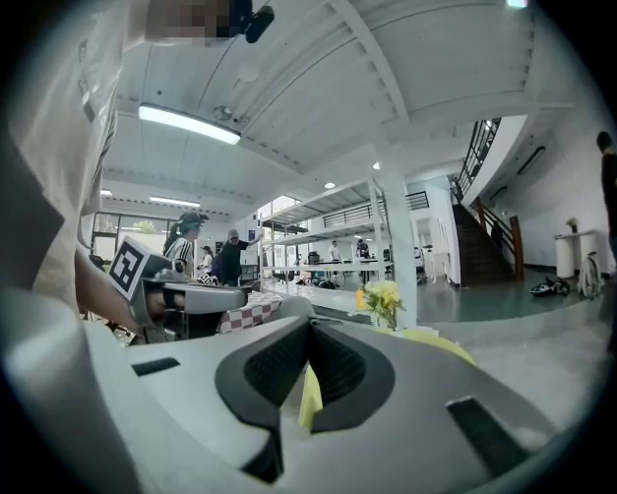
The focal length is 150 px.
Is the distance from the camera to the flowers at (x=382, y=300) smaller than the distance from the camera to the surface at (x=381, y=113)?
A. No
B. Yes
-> B
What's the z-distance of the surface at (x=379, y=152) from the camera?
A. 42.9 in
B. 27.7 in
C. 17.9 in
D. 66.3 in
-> D
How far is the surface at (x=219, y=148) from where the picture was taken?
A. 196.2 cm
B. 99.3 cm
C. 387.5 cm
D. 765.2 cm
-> A
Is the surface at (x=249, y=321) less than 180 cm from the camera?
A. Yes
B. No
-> A
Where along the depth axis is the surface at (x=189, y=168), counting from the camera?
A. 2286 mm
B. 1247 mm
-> A
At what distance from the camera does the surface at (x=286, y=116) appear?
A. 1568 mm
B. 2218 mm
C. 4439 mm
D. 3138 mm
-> A
